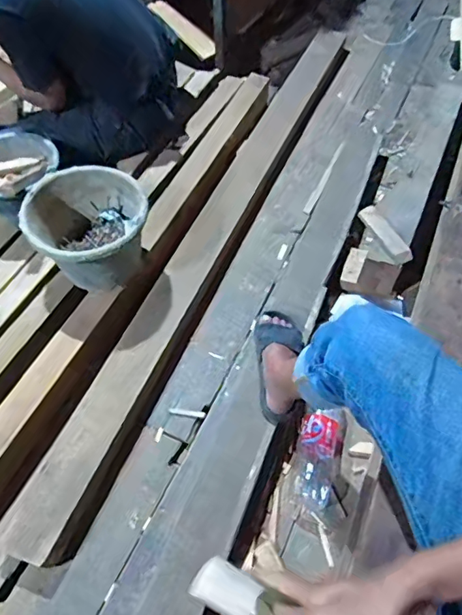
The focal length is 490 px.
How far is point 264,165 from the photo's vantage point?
1518 mm

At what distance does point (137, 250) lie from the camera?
1.291 metres

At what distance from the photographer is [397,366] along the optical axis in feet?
1.846

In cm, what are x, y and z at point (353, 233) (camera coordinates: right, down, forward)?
(36.0, -21.6, 141.4)

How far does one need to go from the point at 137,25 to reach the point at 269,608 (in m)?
1.430

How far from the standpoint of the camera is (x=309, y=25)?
7.358 ft

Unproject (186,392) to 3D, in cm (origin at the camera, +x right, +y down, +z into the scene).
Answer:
(-10.4, 21.0, 120.0)

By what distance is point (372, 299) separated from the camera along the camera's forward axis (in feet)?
4.395

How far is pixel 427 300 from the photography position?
2.612 ft

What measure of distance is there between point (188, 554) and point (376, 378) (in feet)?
1.879

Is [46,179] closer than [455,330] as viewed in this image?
No

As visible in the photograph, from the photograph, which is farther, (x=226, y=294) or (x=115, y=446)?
(x=226, y=294)

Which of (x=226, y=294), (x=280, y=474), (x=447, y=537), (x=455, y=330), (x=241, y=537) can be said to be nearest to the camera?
(x=447, y=537)

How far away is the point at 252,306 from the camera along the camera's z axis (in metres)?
1.358

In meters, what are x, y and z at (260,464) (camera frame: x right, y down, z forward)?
(0.064, 0.335, 1.034)

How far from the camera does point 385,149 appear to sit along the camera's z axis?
1668 mm

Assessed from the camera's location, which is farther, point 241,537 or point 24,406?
point 24,406

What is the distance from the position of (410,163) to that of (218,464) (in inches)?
43.29

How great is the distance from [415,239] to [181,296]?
0.649m

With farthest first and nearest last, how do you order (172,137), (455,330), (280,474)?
(172,137)
(280,474)
(455,330)

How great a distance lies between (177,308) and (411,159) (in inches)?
34.57

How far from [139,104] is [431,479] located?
129.8 cm

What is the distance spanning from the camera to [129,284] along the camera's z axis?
1.309 metres
